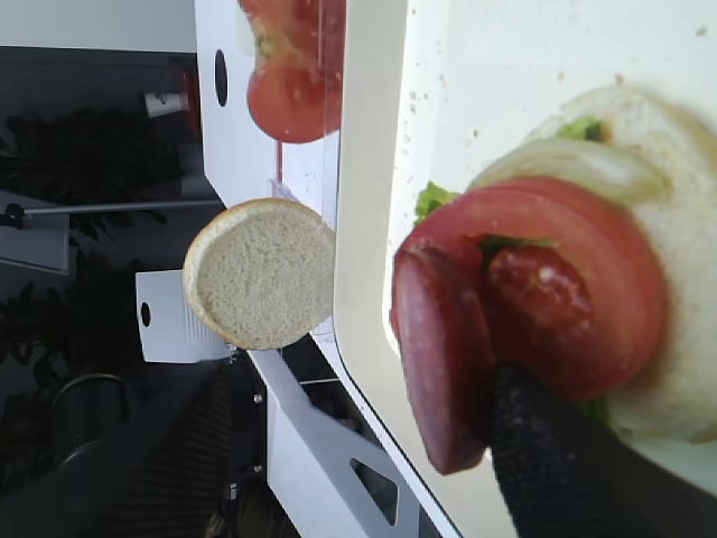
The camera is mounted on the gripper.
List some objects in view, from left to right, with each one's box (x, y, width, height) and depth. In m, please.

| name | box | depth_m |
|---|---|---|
| round bread bun | [183, 198, 152, 152] | 0.292 |
| red tomato slice | [240, 0, 105, 143] | 0.253 |
| cream plastic tray | [335, 0, 382, 536] | 0.213 |
| red tomato slice | [401, 177, 266, 223] | 0.123 |
| green lettuce piece | [415, 182, 45, 43] | 0.166 |
| white onion slice | [469, 138, 202, 68] | 0.119 |
| round bread bun | [528, 86, 189, 357] | 0.118 |
| green lettuce piece | [557, 117, 47, 25] | 0.132 |

